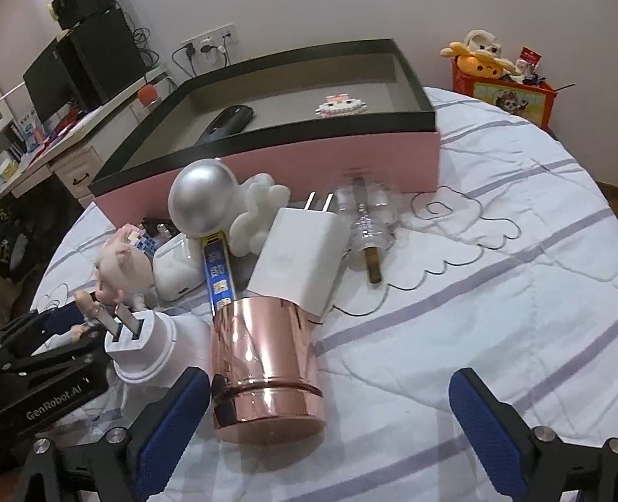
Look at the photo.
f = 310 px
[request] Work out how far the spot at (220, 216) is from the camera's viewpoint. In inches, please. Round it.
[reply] 7
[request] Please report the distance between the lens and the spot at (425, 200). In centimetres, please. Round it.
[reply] 19
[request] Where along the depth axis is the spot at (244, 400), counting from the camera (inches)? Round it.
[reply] 4
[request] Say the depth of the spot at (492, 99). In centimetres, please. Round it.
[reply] 73
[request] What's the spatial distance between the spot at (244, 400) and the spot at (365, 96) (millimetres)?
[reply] 319
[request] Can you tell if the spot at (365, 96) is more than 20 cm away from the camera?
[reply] Yes
